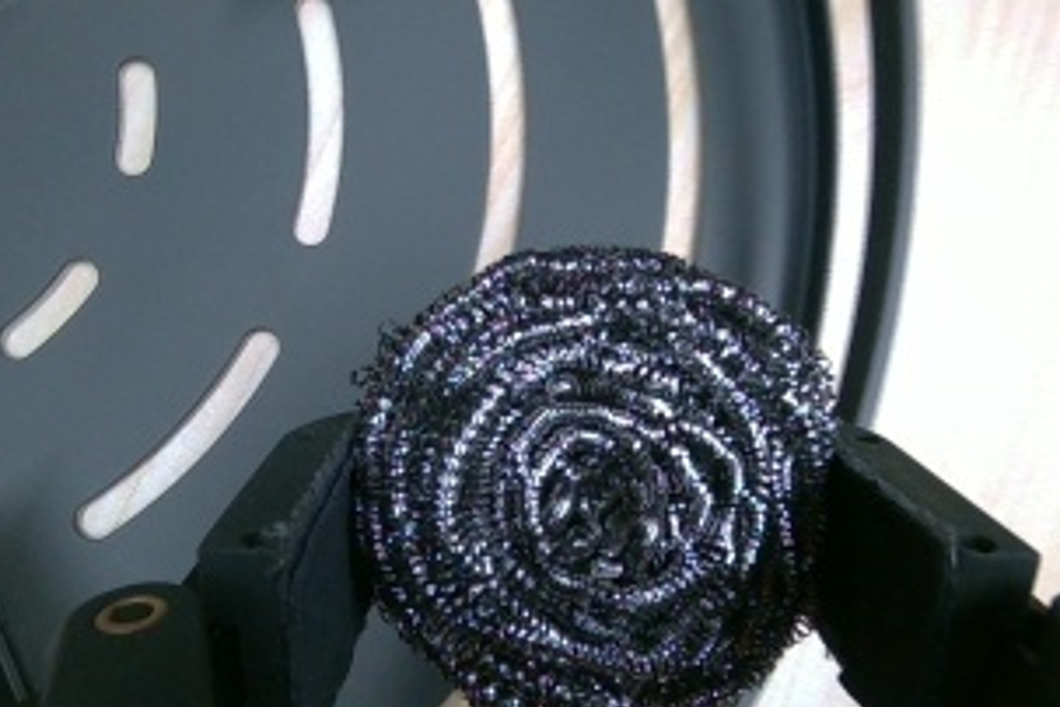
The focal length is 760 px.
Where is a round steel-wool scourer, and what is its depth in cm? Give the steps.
Pixel: (596, 435)
Edges: (354, 468), (817, 514)
Apparent span = √((817 - 354)² + (514 - 468)²) = 465 px
Actual span ≈ 5.3 cm
Distance from the camera = focal length · actual span / apparent span = 760 · 5.3 / 465 = 8.7 cm
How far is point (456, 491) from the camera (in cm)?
8.4
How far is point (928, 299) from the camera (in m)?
0.175
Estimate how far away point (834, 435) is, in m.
0.088
